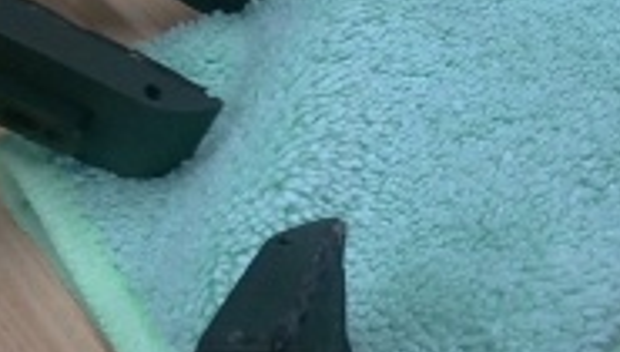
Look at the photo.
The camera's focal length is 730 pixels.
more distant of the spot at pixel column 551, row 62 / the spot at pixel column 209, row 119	the spot at pixel column 209, row 119
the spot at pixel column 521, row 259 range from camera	0.09 metres
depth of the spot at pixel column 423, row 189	0.11 metres
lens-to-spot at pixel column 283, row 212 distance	0.11 metres
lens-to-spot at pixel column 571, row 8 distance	0.12 metres
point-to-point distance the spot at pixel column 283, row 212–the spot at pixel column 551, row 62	0.05 metres
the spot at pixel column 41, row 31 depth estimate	0.12 metres
